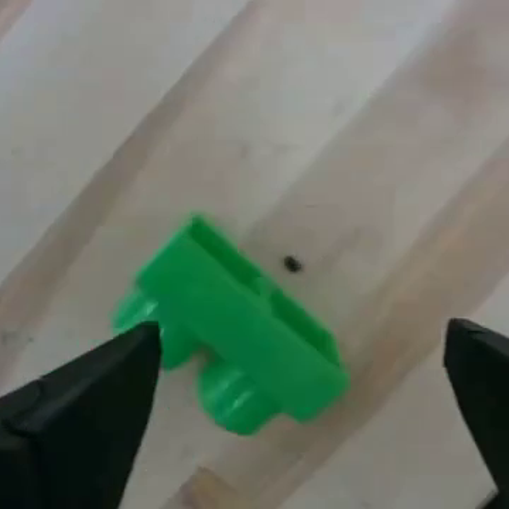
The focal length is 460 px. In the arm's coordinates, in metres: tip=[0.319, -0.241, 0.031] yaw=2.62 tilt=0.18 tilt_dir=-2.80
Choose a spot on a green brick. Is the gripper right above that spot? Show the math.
Green brick: pixel (231, 340)
Spot straight below the gripper: (299, 326)
Gap right in the image ≈ -0.017 m
Gap up in the image ≈ -0.002 m
Image right, in the arm's axes = (cos(yaw), sin(yaw)) = (cos(2.62), sin(2.62)) = (-0.867, 0.498)
Image up, in the arm's axes = (-sin(yaw), cos(yaw)) = (-0.498, -0.867)
Move = gap right × image right + gap up × image up = -0.017 × (-0.867, 0.498) + (-0.002) × (-0.498, -0.867) = (0.016, -0.007) m
Goal = tip + move = (0.319, -0.241) + (0.016, -0.007) = (0.335, -0.248) m
Distance to move = √(0.016² + (-0.007)²) = 0.017 m
Lined up (within 0.02 m)? 0.017 < 0.02, so yes
